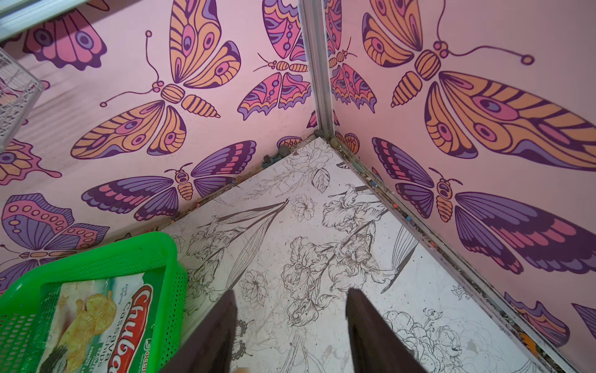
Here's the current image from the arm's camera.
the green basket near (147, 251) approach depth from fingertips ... 9.4 in.
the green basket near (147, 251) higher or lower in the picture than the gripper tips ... Higher.
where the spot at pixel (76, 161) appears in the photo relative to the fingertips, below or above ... Above.
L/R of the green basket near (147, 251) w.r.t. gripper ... Left.
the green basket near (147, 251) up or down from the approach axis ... Down.
